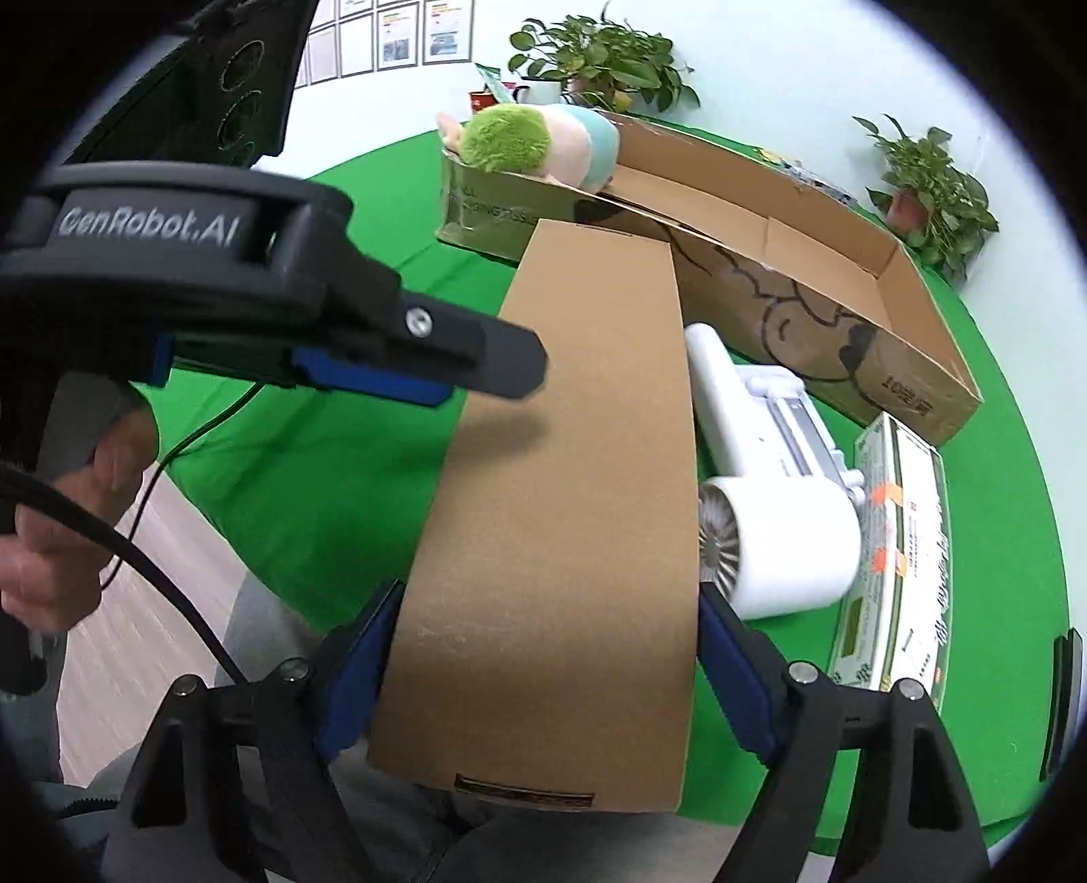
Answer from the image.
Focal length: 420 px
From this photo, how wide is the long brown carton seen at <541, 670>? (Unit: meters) About 0.08 m, judging by the image.
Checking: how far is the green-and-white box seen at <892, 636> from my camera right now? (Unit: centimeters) It's about 12 cm away.
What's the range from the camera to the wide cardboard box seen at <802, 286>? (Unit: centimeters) Estimated at 19 cm.
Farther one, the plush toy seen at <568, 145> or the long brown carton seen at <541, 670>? My answer is the plush toy.
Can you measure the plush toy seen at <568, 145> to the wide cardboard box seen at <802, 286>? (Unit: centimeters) Somewhere around 20 cm.
